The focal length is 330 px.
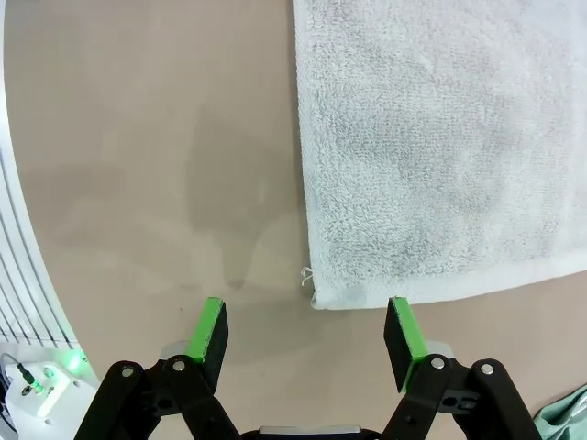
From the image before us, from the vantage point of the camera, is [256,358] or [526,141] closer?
[526,141]

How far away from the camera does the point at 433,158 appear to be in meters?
0.14

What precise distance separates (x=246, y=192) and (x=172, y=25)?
8.1 cm

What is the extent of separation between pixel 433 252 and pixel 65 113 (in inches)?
7.68

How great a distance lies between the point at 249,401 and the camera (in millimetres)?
198

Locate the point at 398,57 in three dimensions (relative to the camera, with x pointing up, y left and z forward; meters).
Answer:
(0.072, -0.044, 0.124)

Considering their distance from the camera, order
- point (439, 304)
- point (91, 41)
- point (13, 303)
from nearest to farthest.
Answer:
point (91, 41) → point (439, 304) → point (13, 303)

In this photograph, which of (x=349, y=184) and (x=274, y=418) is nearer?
(x=349, y=184)

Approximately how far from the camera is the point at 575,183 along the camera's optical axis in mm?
148

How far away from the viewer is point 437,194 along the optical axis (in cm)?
14.9

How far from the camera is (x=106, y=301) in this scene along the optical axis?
0.17 meters

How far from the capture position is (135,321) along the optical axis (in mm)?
170

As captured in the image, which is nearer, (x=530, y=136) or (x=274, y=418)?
(x=530, y=136)

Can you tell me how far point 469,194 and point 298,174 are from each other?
3.36 inches

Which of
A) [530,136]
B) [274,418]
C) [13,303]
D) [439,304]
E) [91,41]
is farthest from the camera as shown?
[13,303]

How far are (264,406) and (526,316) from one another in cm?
18.9

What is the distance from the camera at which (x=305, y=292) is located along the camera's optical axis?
0.17 meters

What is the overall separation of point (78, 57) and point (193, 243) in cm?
10.7

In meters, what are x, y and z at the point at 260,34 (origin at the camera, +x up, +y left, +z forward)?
(0.078, 0.014, 0.120)

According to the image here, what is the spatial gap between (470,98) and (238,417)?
24.0cm

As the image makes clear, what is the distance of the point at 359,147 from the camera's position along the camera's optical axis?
140 millimetres

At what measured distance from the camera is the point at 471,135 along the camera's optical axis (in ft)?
0.45

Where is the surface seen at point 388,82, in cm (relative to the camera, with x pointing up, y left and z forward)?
(6.1, -4.0, 12.9)
